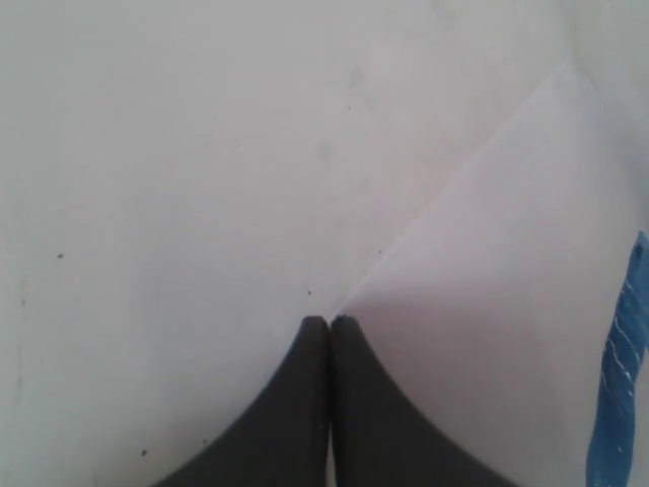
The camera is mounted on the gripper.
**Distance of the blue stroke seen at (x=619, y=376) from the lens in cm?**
18.0 cm

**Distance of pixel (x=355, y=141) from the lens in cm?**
15.1 cm

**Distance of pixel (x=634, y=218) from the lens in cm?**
20.4 cm

